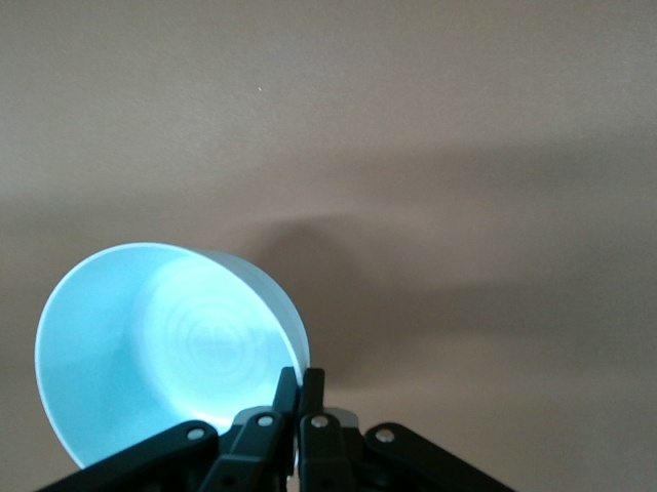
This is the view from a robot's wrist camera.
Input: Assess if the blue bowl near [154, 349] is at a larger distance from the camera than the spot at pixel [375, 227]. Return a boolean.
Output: false
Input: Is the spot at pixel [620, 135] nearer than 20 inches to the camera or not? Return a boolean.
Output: true
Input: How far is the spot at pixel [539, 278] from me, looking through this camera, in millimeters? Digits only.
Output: 238
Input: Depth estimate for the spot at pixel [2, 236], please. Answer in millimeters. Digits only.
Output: 275
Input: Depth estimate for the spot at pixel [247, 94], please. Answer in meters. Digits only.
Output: 0.230
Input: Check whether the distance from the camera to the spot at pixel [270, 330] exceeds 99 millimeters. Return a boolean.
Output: true
